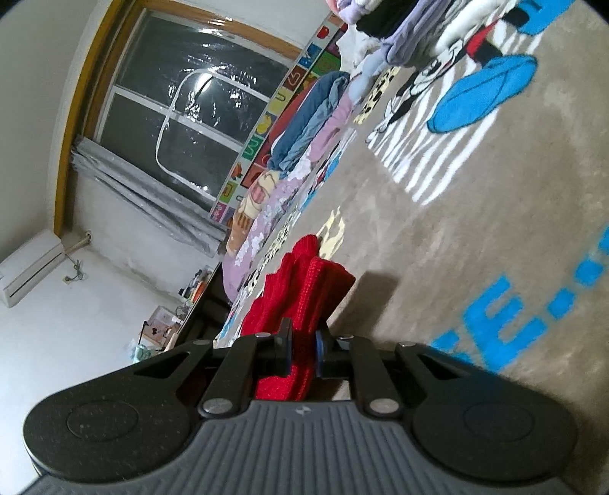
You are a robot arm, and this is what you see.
- Which lies at the greater depth: point x=516, y=122 or point x=226, y=56?
- Farther: point x=226, y=56
- Which lies at the greater depth: point x=189, y=334 or point x=132, y=341?
- Farther: point x=189, y=334
- Which lies at the greater depth: point x=90, y=318 or point x=403, y=354?
- Farther: point x=90, y=318
